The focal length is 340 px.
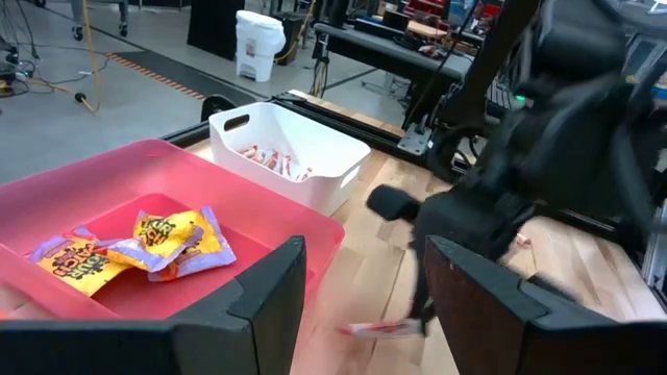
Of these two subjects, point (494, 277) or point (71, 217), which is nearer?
point (494, 277)

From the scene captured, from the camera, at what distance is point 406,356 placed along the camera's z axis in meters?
0.307

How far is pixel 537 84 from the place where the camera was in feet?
0.748

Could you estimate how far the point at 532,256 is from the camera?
0.500 meters

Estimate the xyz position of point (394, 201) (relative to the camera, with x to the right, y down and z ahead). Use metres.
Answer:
(0.053, 0.010, 0.309)

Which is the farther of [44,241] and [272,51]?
[272,51]

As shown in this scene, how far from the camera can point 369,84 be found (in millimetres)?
4345

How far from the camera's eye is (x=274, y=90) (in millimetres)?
3475

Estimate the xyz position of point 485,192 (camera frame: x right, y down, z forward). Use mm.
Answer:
(112, 1, 253)

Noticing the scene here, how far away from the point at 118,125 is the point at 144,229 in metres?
2.346

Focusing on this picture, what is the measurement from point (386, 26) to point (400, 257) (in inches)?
37.09

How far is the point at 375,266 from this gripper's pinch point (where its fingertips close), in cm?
30.0

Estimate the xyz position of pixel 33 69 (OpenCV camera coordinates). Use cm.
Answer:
(-232.7, -93.4, 257.0)

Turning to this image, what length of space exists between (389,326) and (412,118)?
62.5 cm

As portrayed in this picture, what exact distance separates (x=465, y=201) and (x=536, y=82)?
0.093 m

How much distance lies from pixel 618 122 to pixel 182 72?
3.788 m

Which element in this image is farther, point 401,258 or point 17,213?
point 401,258

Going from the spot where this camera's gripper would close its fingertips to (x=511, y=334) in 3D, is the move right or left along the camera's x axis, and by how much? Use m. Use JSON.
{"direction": "right", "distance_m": 0.023}

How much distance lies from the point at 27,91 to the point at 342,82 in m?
2.968

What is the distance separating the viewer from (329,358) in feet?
0.940

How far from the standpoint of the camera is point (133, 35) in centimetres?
394.9

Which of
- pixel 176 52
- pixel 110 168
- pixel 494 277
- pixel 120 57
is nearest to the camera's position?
pixel 494 277

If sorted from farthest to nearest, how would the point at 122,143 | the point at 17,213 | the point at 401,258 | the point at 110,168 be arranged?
the point at 122,143, the point at 401,258, the point at 110,168, the point at 17,213

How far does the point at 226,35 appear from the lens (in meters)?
3.939

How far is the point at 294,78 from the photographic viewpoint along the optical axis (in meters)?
3.883

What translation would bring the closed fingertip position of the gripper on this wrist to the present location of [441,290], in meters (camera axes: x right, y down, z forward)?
(0.019, 0.008, -0.017)

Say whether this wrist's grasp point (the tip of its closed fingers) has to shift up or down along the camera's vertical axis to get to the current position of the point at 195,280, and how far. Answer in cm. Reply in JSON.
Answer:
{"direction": "down", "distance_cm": 6.6}
